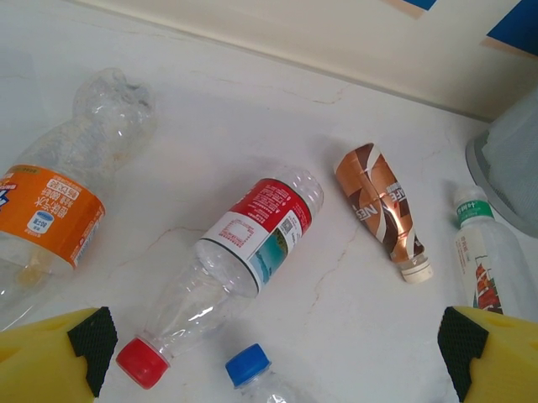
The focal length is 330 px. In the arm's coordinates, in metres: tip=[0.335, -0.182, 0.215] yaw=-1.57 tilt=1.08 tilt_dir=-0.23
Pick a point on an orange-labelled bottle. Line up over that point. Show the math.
Orange-labelled bottle: pixel (50, 210)
Where the gripper would land: (171, 382)
Gap right in the picture ≈ -0.101 m
Gap up in the picture ≈ 0.089 m
Picture right, in the arm's axes = (cos(yaw), sin(yaw)) = (cos(-1.57), sin(-1.57)) = (0.001, -1.000)
Picture up, in the arm's axes = (-sin(yaw), cos(yaw)) = (1.000, 0.001)
Move = gap right × picture right + gap up × picture up = -0.101 × (0.001, -1.000) + 0.089 × (1.000, 0.001) = (0.089, 0.101) m
New position = tip + move = (0.335, -0.182) + (0.089, 0.101) = (0.424, -0.081) m
Length of the move = √(0.089² + 0.101²) = 0.135 m
Already lined up (within 0.02 m)? 0.135 ≥ 0.02, so no
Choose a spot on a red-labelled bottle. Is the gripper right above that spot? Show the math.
Red-labelled bottle: pixel (252, 239)
Where the gripper would land: (171, 382)
Gap right in the picture ≈ 0.039 m
Gap up in the picture ≈ 0.098 m
Picture right, in the arm's axes = (cos(yaw), sin(yaw)) = (cos(-1.57), sin(-1.57)) = (0.001, -1.000)
Picture up, in the arm's axes = (-sin(yaw), cos(yaw)) = (1.000, 0.001)
Move = gap right × picture right + gap up × picture up = 0.039 × (0.001, -1.000) + 0.098 × (1.000, 0.001) = (0.098, -0.039) m
New position = tip + move = (0.335, -0.182) + (0.098, -0.039) = (0.433, -0.221) m
Length of the move = √(0.098² + (-0.039)²) = 0.105 m
Lined up (within 0.02 m)? 0.105 ≥ 0.02, so no
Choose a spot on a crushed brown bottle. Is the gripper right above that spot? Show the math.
Crushed brown bottle: pixel (382, 206)
Where the gripper would land: (171, 382)
Gap right in the picture ≈ 0.191 m
Gap up in the picture ≈ 0.171 m
Picture right, in the arm's axes = (cos(yaw), sin(yaw)) = (cos(-1.57), sin(-1.57)) = (0.001, -1.000)
Picture up, in the arm's axes = (-sin(yaw), cos(yaw)) = (1.000, 0.001)
Move = gap right × picture right + gap up × picture up = 0.191 × (0.001, -1.000) + 0.171 × (1.000, 0.001) = (0.171, -0.191) m
New position = tip + move = (0.335, -0.182) + (0.171, -0.191) = (0.506, -0.373) m
Length of the move = √(0.171² + (-0.191)²) = 0.256 m
Lined up (within 0.02 m)? 0.256 ≥ 0.02, so no
